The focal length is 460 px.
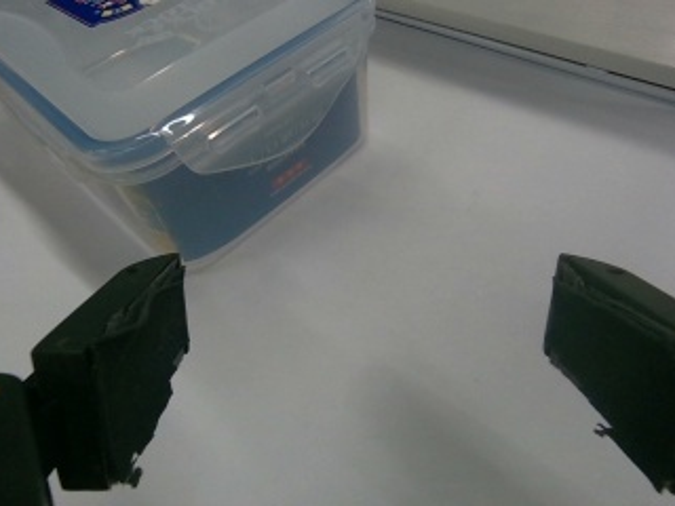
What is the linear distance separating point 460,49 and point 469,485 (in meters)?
0.22

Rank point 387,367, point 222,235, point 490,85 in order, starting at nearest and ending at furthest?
point 387,367, point 222,235, point 490,85

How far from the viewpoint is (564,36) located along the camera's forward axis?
0.23m

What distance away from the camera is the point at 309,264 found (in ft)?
0.60

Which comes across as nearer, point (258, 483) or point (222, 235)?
point (258, 483)

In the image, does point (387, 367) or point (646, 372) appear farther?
point (387, 367)

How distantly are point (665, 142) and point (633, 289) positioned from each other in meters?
0.16

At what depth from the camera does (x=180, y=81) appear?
144mm

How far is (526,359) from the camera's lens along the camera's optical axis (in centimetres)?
15.5

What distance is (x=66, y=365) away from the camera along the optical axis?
6.2 centimetres

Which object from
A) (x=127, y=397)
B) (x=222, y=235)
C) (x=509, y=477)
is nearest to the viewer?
(x=127, y=397)

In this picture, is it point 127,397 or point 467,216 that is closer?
point 127,397

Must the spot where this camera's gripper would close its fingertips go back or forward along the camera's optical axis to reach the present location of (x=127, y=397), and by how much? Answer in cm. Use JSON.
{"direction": "back", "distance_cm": 4.3}

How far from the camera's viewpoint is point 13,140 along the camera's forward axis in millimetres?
248

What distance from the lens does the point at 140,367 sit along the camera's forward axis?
0.240ft

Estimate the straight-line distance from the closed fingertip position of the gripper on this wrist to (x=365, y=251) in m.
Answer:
0.07

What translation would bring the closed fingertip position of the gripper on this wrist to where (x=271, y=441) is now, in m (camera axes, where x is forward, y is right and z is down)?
(0.033, -0.027, 0.054)

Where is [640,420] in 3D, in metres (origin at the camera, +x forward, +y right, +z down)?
(0.074, 0.048, 0.027)

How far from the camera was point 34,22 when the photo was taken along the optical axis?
0.18 meters

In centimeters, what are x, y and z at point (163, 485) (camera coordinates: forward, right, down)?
(14.0, -5.4, 7.2)

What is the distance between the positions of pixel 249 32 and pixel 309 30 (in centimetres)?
2.0

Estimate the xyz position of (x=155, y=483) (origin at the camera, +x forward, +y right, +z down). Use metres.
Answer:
(0.141, -0.057, 0.072)

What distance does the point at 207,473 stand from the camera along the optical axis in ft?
0.47

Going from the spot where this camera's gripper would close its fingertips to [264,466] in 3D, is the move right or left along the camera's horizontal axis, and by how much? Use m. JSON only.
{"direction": "left", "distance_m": 0.029}

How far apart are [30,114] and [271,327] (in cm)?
10.8

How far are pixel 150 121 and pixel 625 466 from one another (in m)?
0.17

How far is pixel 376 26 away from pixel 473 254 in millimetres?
178
